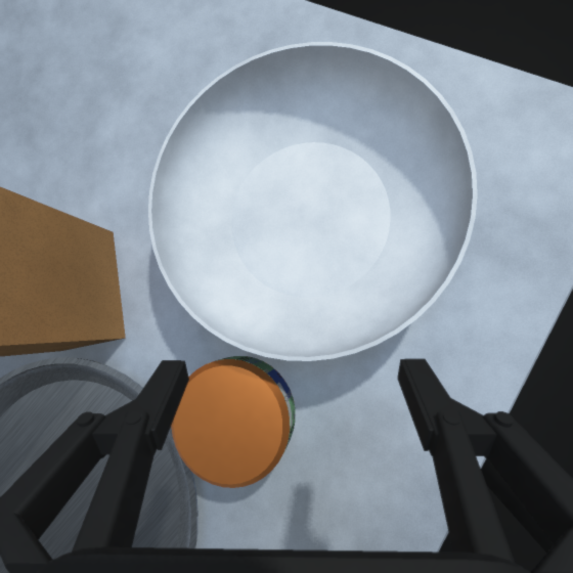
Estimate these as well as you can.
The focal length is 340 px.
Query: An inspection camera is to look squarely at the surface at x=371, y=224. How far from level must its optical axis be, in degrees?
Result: 90°
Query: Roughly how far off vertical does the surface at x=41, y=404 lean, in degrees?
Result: 90°
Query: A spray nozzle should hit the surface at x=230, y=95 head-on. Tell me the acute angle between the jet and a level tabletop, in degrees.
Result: 15°
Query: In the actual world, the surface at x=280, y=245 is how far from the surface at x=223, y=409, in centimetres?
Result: 12.7 centimeters
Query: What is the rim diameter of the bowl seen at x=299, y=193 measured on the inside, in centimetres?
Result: 20.4 centimeters
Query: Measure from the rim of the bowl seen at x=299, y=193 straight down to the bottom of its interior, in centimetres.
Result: 5.0 centimeters
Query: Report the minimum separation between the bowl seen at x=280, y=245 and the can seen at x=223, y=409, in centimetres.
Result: 1.5 centimeters
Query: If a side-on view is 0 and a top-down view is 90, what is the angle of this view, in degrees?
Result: 78°
